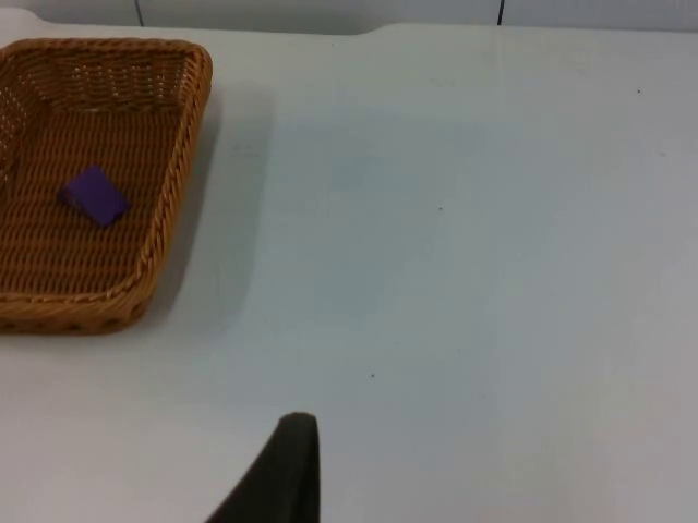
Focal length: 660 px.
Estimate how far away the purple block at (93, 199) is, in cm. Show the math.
Real span ≈ 3.5 cm
Opposite edges: (79, 213), (113, 182)
Span in pixels = √((113 - 79)² + (213 - 182)²) = 46 px
Depth = focal length × real span / span in pixels = 660 × 3.5 / 46 = 50.2 cm
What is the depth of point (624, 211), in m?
0.538
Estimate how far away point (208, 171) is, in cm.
57.8
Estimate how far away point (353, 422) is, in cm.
42.2
